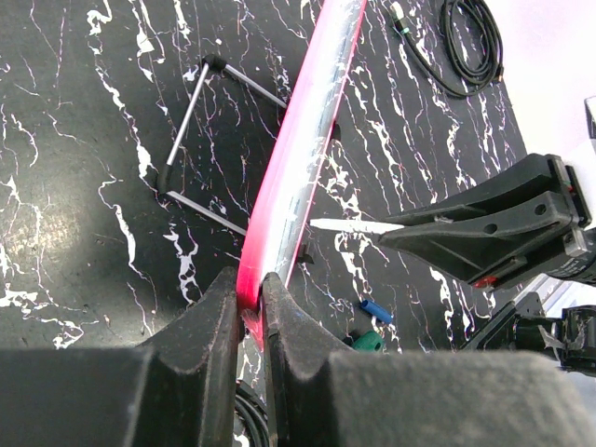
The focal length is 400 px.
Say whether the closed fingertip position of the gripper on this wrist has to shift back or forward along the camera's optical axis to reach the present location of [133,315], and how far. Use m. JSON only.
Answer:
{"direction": "forward", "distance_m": 0.159}

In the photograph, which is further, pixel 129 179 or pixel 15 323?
pixel 129 179

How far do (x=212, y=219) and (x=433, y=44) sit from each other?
491 millimetres

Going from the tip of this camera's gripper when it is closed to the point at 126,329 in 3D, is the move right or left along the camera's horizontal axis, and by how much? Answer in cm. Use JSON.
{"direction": "left", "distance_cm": 11.6}

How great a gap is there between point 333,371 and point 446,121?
0.667 meters

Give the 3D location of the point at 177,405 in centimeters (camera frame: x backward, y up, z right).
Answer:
(-4.3, -2.0, -1.3)

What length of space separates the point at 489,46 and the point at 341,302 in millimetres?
592

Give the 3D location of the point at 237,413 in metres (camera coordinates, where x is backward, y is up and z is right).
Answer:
(-0.349, -0.167, -0.053)

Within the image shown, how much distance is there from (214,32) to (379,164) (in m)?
0.253

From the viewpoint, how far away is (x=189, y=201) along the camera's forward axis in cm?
35.0

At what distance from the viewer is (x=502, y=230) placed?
0.290 m

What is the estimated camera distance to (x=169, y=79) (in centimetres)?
36.0

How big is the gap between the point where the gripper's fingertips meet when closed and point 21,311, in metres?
0.211

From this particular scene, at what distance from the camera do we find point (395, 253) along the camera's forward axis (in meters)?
0.516

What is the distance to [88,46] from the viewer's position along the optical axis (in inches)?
12.45

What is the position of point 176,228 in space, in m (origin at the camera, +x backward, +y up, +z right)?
(-0.341, -0.004, -0.106)

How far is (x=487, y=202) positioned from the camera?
0.311 metres

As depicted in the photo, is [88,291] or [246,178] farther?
[246,178]

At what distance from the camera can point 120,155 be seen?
1.051 ft

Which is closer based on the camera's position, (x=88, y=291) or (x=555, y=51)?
(x=88, y=291)

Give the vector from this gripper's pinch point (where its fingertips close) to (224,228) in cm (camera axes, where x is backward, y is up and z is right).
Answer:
(-22.4, 1.4, -5.0)

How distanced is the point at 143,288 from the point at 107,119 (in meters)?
0.142

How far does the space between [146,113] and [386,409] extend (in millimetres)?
356

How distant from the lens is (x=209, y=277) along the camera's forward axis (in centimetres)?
35.4

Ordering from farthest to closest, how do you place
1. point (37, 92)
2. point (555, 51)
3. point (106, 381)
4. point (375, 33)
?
point (555, 51) > point (375, 33) > point (37, 92) > point (106, 381)

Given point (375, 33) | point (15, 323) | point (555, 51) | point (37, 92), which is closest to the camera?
point (15, 323)

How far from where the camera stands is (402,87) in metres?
0.583
